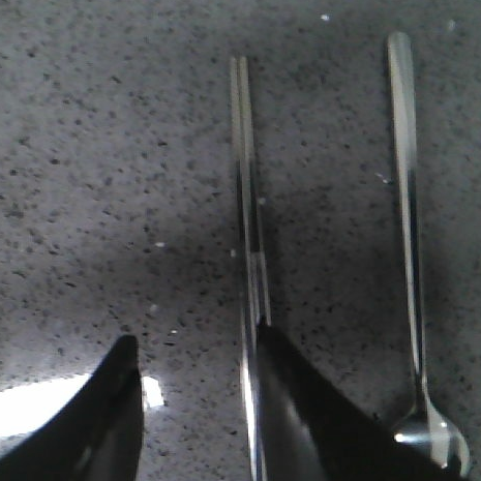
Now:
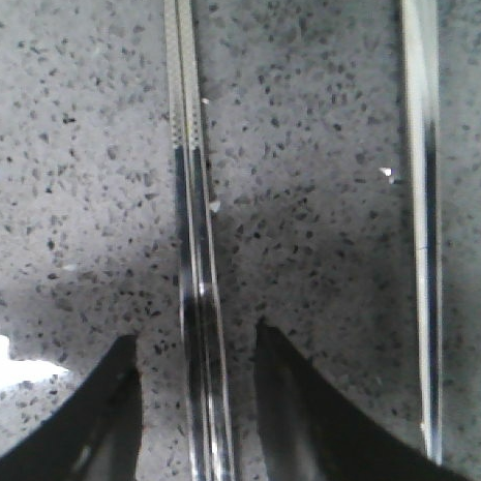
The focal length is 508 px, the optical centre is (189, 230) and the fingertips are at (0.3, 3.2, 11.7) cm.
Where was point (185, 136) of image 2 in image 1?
[242, 152]
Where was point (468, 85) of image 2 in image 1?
[435, 117]
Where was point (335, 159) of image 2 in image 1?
[345, 168]
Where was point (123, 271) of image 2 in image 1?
[196, 246]
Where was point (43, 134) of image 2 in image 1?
[144, 153]
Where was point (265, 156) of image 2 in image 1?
[296, 166]
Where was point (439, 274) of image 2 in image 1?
[419, 246]
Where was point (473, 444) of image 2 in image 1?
[450, 370]
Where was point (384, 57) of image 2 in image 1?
[378, 99]
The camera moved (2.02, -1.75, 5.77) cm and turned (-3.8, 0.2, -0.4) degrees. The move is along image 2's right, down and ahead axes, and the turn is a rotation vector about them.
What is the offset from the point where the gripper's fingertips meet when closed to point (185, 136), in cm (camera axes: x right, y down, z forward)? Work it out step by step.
Same point in image 1: (242, 152)
Lens distortion: small
Without the rotation = (242, 152) rotated by (3.8, -0.2, 0.4) degrees = (242, 118)
Shift in x = 242 - 185 = 57 px
Pixels from centre = 242 - 189 = 53 px
Depth = (focal length · move right - pixels from centre · move ahead) / shift = (508 · 2.02 - 53 · 5.77) / 57 = (1026.16 - 305.81) / 57 = 720.35 / 57 = 12.6 cm
Right of the camera = (x - centre x) · depth / focal length = (185 - 189) · 12.6 / 508 = -0.1 cm
Down from the camera = (y - centre y) · depth / focal length = (136 - 230) · 12.6 / 508 = -2.3 cm
Offset = (right, down, depth) - fingertips = (-0.1, -2.3, 12.6) - (0.3, 3.2, 11.7) = (-0.4, -5.5, 0.9) cm
Between the fingers? no
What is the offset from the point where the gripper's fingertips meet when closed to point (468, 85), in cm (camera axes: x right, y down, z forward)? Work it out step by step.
Same point in image 1: (435, 117)
Lens distortion: small
Without the rotation = (435, 117) rotated by (3.8, -0.2, 0.4) degrees = (438, 83)
Shift in x = 438 - 468 = -30 px
Pixels from centre = 438 - 189 = 249 px
Depth = (focal length · move right - pixels from centre · move ahead) / shift = (508 · 2.02 - 249 · 5.77) / (-30) = (1026.16 - 1436.73) / (-30) = -410.57 / (-30) = 13.7 cm
Right of the camera = (x - centre x) · depth / focal length = (468 - 189) · 13.7 / 508 = 7.5 cm
Down from the camera = (y - centre y) · depth / focal length = (85 - 230) · 13.7 / 508 = -3.9 cm
Offset = (right, down, depth) - fingertips = (7.5, -3.9, 13.7) - (0.3, 3.2, 11.7) = (7.2, -7.1, 2.0) cm
Between the fingers? no
